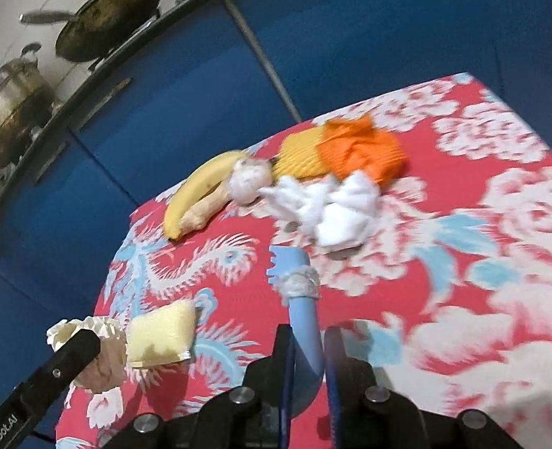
Is the surface at (300, 377) or the surface at (275, 221) the nearer one?

the surface at (300, 377)

Which is closest to the camera between the surface at (125, 108) and the surface at (453, 390)?

the surface at (453, 390)

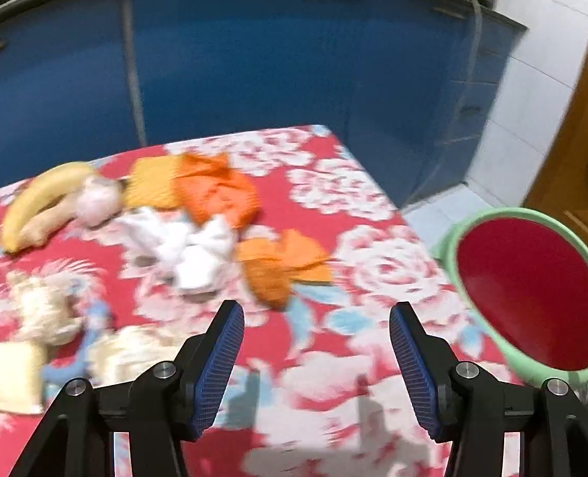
Is the surface at (341, 224) or the surface at (465, 355) the nearer one?

the surface at (465, 355)

Which is closest to the camera between the surface at (290, 195) and the surface at (510, 129)?

the surface at (290, 195)

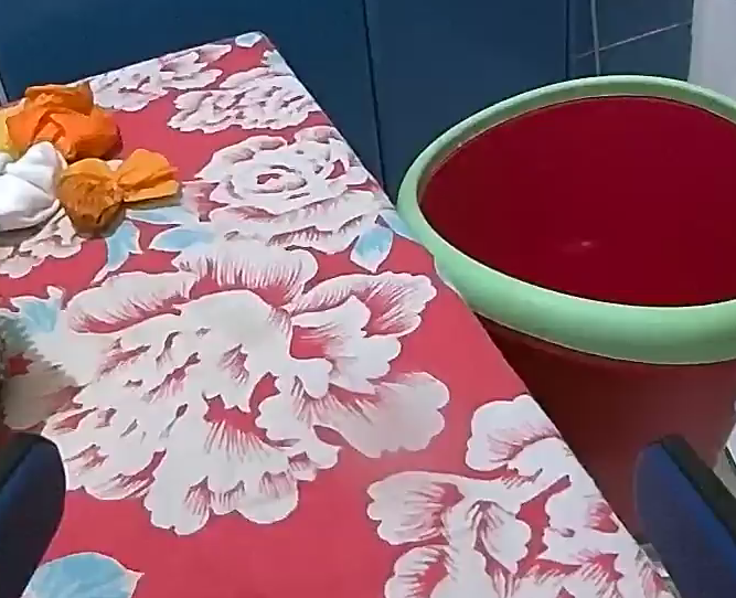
Is the surface at (290, 194) or the surface at (280, 115) the nearer one?

the surface at (290, 194)

Which is closest to the camera between the surface at (128, 79) and the surface at (1, 385)?

the surface at (1, 385)

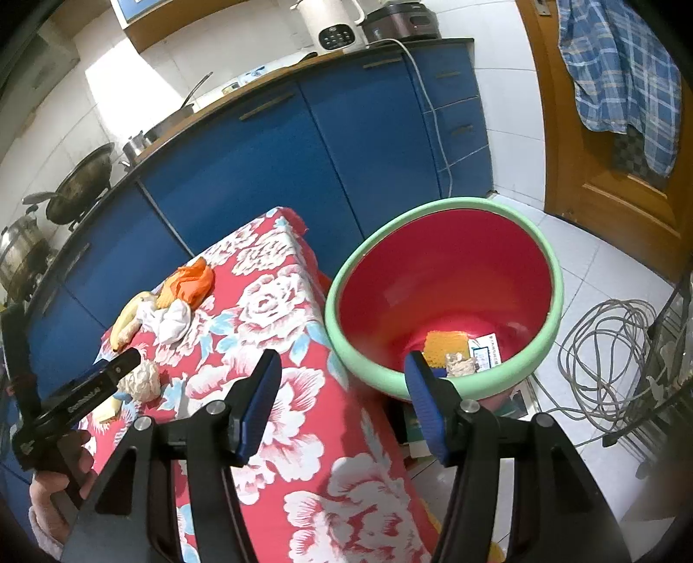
Is the surface at (540, 119) or the surface at (215, 293) the nearer one?

the surface at (215, 293)

Which is closest to the camera between the surface at (179, 382) and the surface at (415, 482)?

the surface at (179, 382)

